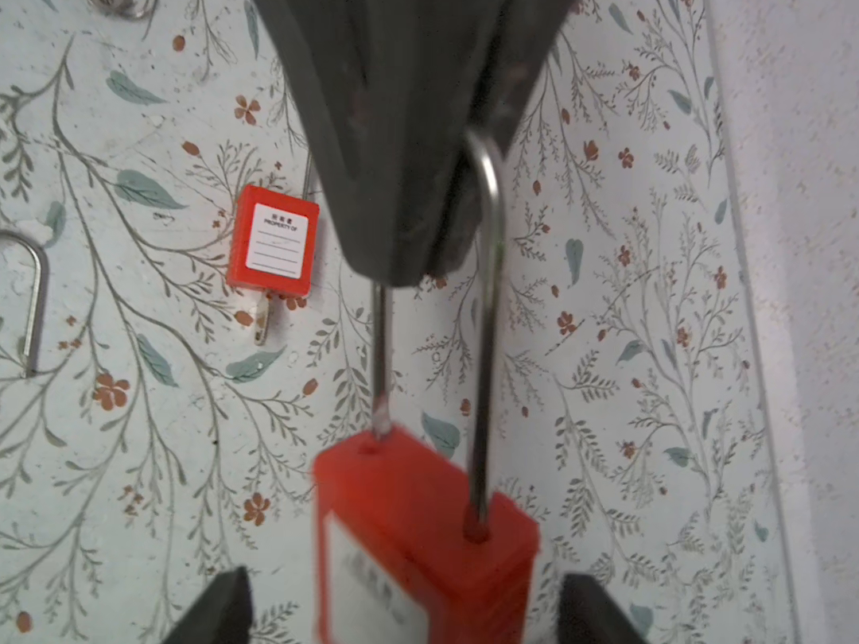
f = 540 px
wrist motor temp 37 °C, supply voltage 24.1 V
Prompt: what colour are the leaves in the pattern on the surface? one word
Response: Green

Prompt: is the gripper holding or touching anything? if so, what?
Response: The dark jaws at the top are at the metal shackle of a red padlock, which hangs below them.

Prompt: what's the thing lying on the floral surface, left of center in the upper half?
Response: a red padlock with a white label

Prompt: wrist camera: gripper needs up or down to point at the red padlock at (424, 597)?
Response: Up.

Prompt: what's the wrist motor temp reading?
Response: The wrist motor temp is 37 °C.

